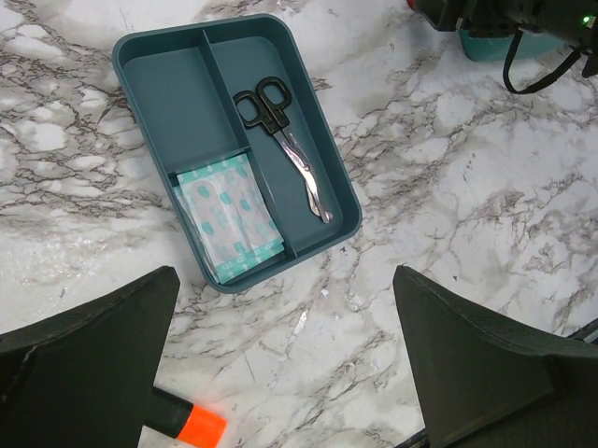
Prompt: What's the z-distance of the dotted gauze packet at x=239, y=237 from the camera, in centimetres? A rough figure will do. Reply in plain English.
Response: Along the camera's viewing axis, the dotted gauze packet at x=239, y=237 is 32 centimetres out.

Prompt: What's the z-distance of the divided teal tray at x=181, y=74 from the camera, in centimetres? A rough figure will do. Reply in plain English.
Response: Along the camera's viewing axis, the divided teal tray at x=181, y=74 is 32 centimetres out.

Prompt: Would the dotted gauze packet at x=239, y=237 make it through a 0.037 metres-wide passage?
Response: no

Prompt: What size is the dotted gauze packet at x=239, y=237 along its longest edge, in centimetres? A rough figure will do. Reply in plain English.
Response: Judging from the image, the dotted gauze packet at x=239, y=237 is about 10 centimetres long.

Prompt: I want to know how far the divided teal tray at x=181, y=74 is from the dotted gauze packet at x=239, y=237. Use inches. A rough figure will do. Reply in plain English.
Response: Going straight from the divided teal tray at x=181, y=74 to the dotted gauze packet at x=239, y=237 covers 6 inches.

